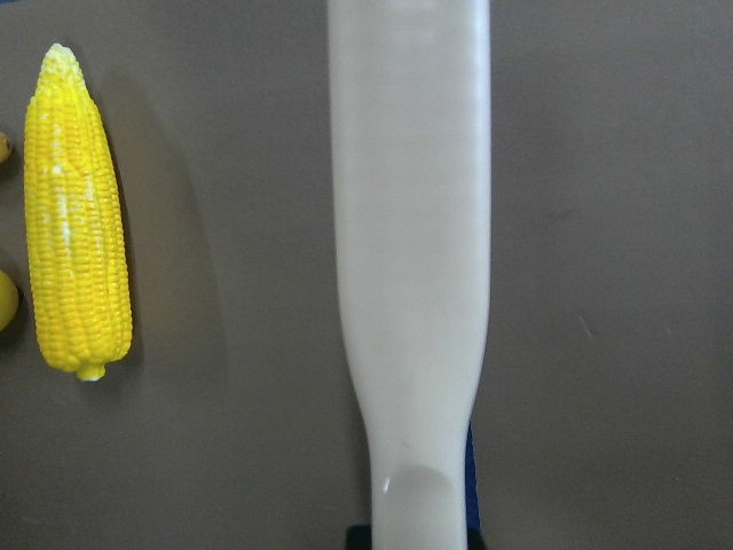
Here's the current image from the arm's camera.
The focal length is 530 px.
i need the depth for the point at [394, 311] roughly 10.8 centimeters
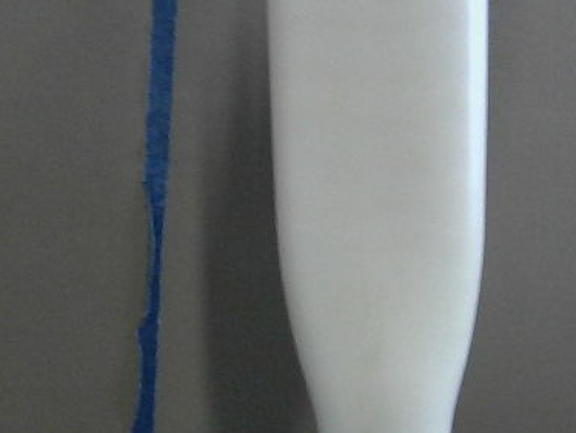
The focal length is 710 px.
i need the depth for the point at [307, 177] roughly 13.9 centimeters
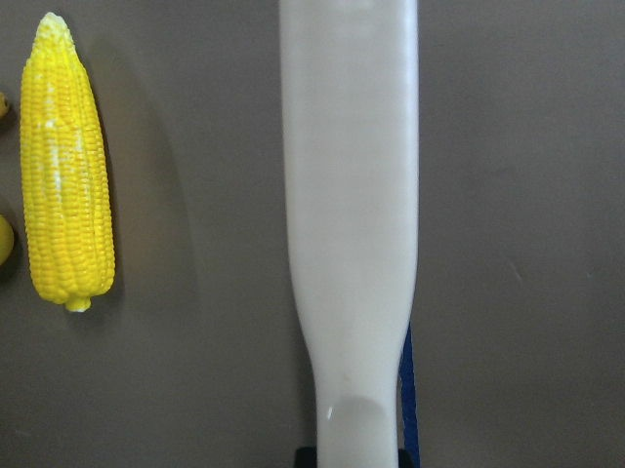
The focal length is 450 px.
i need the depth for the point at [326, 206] roughly 10.7 centimeters
